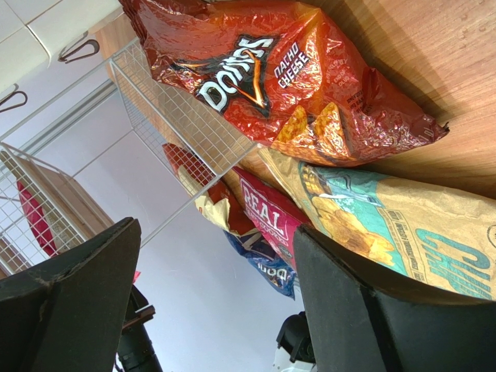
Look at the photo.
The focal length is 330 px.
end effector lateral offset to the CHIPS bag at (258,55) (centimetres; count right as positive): 3.1
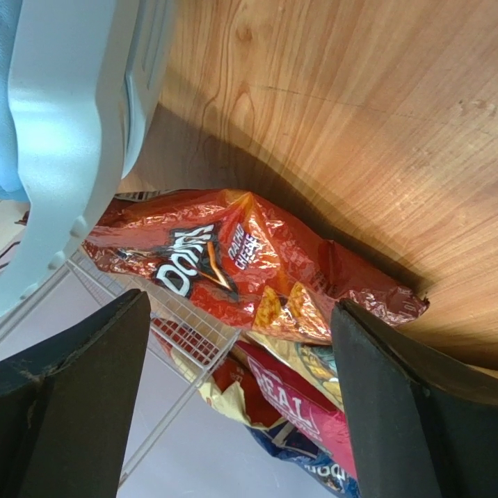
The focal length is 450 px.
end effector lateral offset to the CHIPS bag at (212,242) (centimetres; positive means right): -1.7
